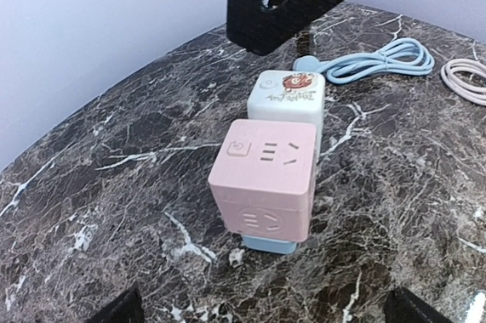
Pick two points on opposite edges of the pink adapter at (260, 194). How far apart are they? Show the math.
Real span ≈ 8.1 cm
Endpoints: (258, 237), (264, 121)
Span in the image = √((264 - 258)² + (237 - 121)²) = 116 px
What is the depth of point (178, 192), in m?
0.276
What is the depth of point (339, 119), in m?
0.325
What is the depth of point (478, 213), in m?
0.218
